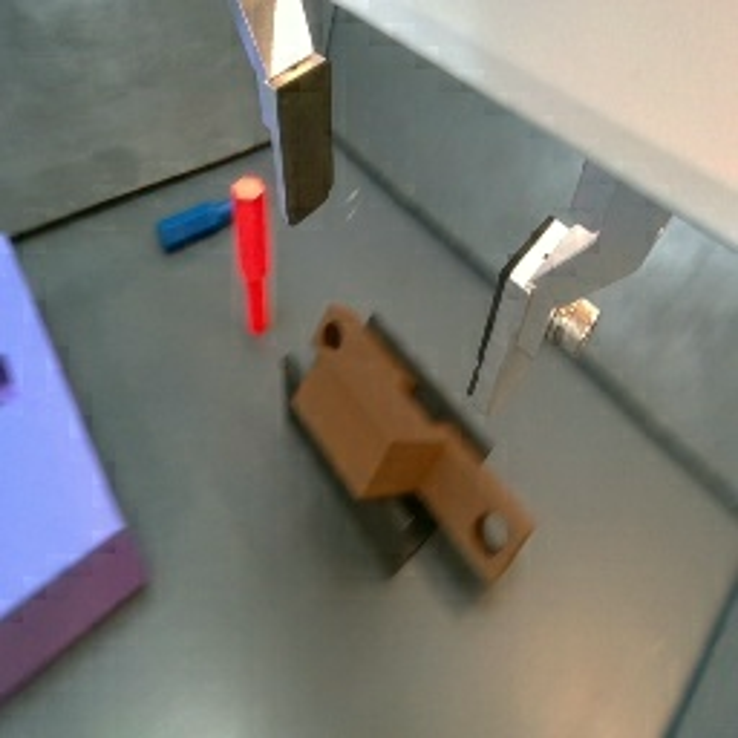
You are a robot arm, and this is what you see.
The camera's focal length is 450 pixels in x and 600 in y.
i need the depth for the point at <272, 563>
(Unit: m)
The estimated depth of the point at <272, 563> from the camera is 0.280 m.
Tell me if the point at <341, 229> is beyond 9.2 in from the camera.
Yes.
